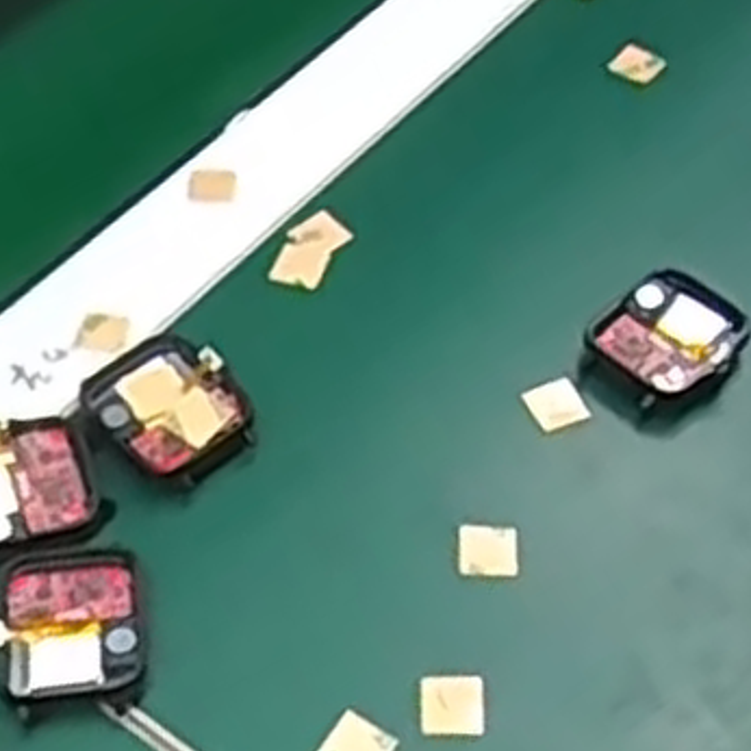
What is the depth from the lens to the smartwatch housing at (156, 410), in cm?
42.4
